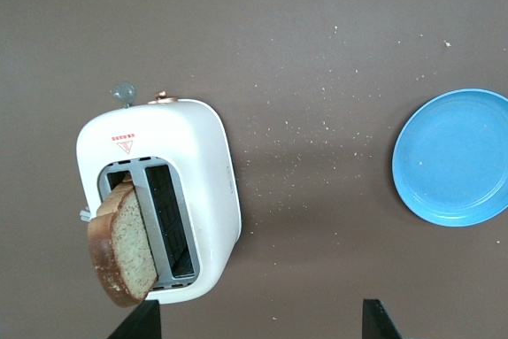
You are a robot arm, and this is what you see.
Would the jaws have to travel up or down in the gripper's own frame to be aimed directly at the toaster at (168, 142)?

up

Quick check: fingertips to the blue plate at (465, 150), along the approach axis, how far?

34 centimeters

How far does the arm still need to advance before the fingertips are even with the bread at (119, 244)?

14 centimeters

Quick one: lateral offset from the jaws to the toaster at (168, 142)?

left by 10 centimeters

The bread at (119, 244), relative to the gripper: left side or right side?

left

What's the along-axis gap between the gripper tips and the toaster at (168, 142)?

18 centimeters

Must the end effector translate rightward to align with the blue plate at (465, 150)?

yes

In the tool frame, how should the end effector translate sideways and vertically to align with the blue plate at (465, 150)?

right by 27 centimeters; up by 7 centimeters

